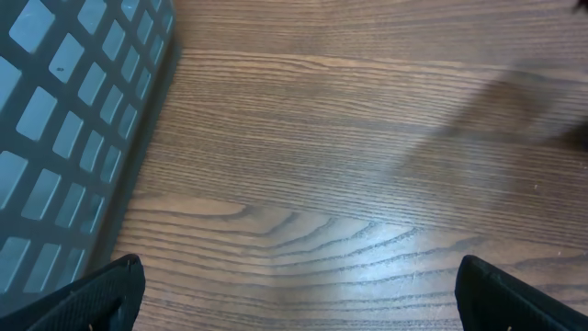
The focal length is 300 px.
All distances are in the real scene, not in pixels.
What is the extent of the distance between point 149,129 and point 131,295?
0.213 metres

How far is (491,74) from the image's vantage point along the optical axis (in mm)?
273

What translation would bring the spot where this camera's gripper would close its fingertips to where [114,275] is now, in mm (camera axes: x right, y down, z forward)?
(-48, -4, -15)

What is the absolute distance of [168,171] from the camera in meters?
0.265

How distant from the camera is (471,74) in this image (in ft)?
0.902

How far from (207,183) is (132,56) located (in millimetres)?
112

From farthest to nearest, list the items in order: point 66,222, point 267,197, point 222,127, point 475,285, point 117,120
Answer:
point 222,127 > point 267,197 > point 117,120 > point 66,222 > point 475,285

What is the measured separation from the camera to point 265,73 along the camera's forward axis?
11.70 inches

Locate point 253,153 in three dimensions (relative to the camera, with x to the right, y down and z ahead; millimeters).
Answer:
(-38, -12, 264)

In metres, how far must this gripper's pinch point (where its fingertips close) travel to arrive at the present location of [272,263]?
0.138

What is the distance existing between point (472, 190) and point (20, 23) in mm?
292

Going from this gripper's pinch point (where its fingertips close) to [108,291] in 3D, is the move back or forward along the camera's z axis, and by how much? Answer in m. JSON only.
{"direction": "back", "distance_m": 0.017}

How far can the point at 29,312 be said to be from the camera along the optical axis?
6.1cm

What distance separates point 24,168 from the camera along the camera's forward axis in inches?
5.48

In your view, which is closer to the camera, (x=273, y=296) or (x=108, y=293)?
(x=108, y=293)

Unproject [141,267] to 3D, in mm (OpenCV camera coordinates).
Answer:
(-50, 33, 96)

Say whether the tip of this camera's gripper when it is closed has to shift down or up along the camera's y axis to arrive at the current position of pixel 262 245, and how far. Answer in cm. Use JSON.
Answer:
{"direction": "down", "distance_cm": 2.7}

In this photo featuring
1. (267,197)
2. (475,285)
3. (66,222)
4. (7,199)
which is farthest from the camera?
(267,197)

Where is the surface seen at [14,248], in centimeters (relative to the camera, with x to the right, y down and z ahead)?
(-13.2, 3.8, 13.8)

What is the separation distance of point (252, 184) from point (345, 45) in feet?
0.558

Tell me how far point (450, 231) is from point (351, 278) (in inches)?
3.27

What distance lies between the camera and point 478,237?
220 mm

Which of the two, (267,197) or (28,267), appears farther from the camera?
(267,197)

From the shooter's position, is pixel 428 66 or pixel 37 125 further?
pixel 428 66

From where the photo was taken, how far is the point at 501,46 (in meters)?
0.284

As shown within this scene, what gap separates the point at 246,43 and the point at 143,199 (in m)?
0.187

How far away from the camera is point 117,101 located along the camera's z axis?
0.203 metres
